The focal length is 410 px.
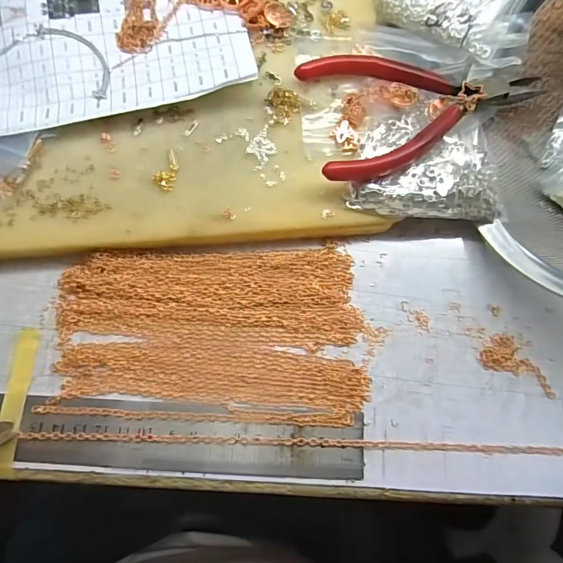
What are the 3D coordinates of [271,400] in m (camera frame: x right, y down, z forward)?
(-0.004, 0.057, 0.197)

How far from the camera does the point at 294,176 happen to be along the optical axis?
205 mm

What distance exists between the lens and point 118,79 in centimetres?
21.4

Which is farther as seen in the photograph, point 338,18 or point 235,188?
point 338,18

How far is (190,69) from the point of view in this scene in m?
0.21

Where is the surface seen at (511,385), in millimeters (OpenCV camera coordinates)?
(111, 50, 196)

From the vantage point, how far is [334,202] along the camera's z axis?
200 mm

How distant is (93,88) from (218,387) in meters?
0.17

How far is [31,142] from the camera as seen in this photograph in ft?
0.68

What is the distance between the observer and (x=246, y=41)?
219mm

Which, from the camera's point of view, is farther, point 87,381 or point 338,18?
point 338,18

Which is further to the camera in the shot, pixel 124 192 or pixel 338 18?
pixel 338 18

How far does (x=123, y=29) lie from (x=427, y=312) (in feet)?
0.73

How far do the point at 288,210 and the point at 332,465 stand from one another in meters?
0.12

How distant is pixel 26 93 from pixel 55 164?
0.04m

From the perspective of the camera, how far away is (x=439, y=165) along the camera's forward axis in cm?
19.6

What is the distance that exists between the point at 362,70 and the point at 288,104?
0.141 feet

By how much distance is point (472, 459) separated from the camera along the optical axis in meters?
0.19

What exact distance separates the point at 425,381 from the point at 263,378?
78 mm

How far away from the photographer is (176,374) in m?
0.20

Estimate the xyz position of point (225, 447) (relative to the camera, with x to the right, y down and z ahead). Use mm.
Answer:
(-26, 76, 191)
